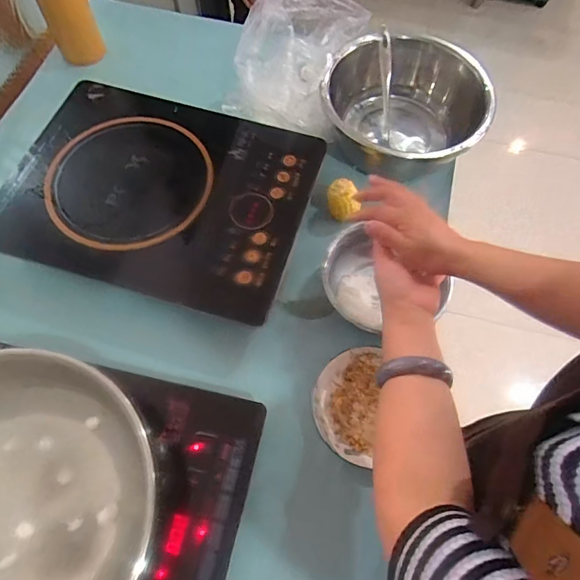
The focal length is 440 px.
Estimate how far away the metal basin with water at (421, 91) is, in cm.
74.9
